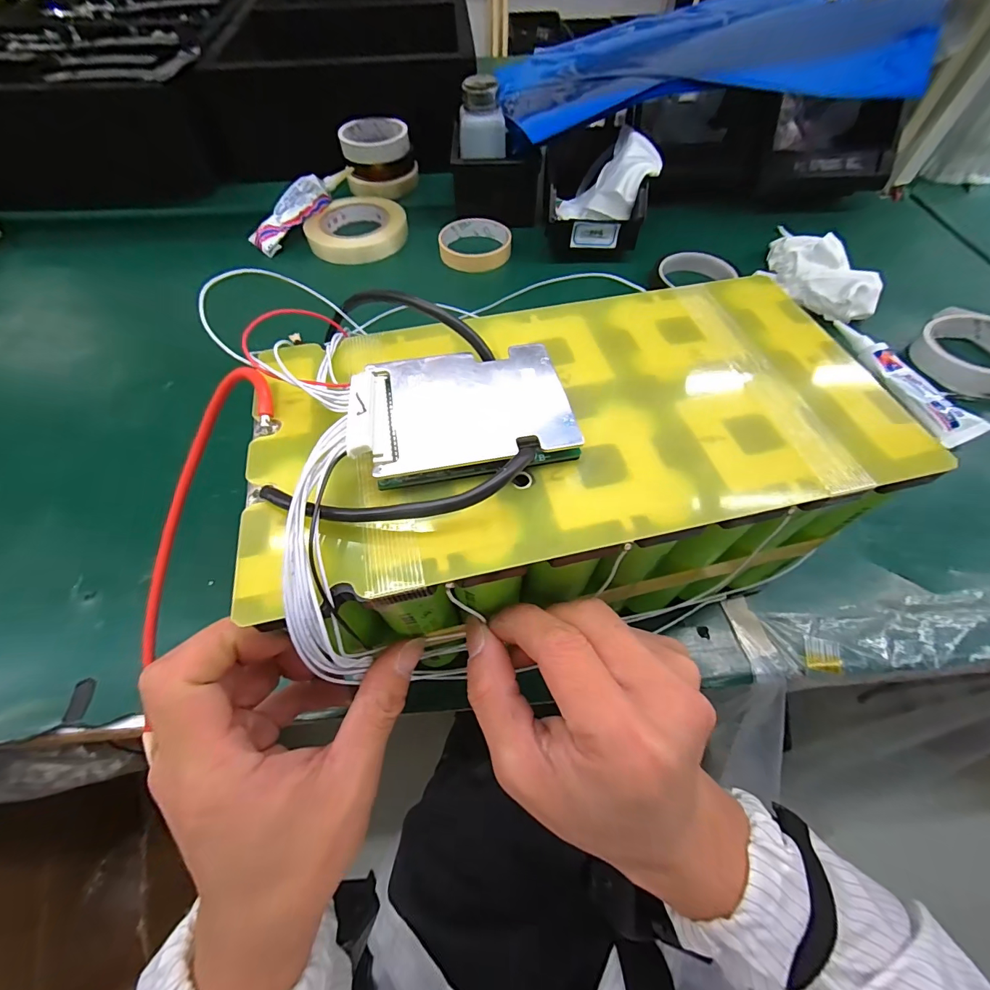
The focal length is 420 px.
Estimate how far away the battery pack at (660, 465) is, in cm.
20.4
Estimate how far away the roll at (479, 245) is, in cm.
51.3
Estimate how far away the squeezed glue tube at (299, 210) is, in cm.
51.9
